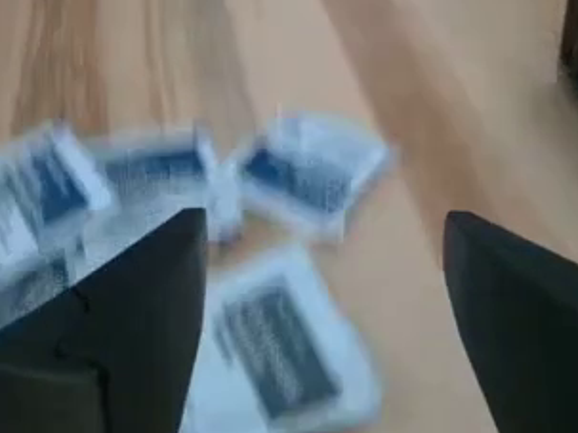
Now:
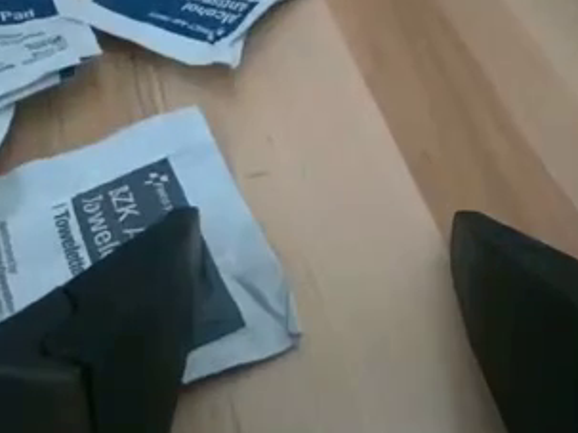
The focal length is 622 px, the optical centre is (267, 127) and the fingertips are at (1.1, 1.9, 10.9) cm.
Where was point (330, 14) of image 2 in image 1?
[407, 192]
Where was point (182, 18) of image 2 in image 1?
[299, 186]
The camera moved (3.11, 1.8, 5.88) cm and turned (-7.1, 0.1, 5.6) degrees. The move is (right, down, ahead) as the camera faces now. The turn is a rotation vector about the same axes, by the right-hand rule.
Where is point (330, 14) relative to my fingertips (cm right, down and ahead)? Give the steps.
In image 1: (407, 192)
Lens distortion: small
Without the rotation = (407, 192) rotated by (7.1, -0.1, -5.6) degrees = (407, 101)
Parallax in y = 101 − 14 = 87 px
Pixels from centre = 101 − 127 = -26 px
Depth = (focal length × move down − pixels from centre × move ahead) ÷ parallax = (622 × 1.8 − (-26) × 5.88) ÷ 87 = (1119.6 − (-152.88)) ÷ 87 = 1272.48 ÷ 87 = 14.6 cm
Right of the camera = (x − centre x) × depth ÷ focal length = (330 − 267) × 14.6 ÷ 622 = 1.5 cm
Down from the camera = (y − centre y) × depth ÷ focal length = (14 − 127) × 14.6 ÷ 622 = -2.7 cm
From the fingertips = (right, down, depth) − fingertips = (1.5, -2.7, 14.6) − (1.1, 1.9, 10.9) = (0.4, -4.6, 3.7) cm
Is that point where the fingertips would close? no
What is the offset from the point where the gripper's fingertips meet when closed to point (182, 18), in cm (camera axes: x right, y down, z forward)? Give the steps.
In image 1: (299, 186)
Lens distortion: small
Without the rotation = (299, 186) rotated by (7.1, -0.1, -5.6) degrees = (300, 106)
Parallax in x = 300 − 182 = 118 px
Pixels from centre = 300 − 267 = 33 px
Depth = (focal length × move right − pixels from centre × move ahead) ÷ parallax = (622 × 3.11 − 33 × 5.88) ÷ 118 = (1934.42 − 194.04) ÷ 118 = 1740.38 ÷ 118 = 14.7 cm
Right of the camera = (x − centre x) × depth ÷ focal length = (182 − 267) × 14.7 ÷ 622 = -2.0 cm
Down from the camera = (y − centre y) × depth ÷ focal length = (18 − 127) × 14.7 ÷ 622 = -2.6 cm
From the fingertips = (right, down, depth) − fingertips = (-2.0, -2.6, 14.7) − (1.1, 1.9, 10.9) = (-3.1, -4.5, 3.8) cm
Is that point where the fingertips would close? no
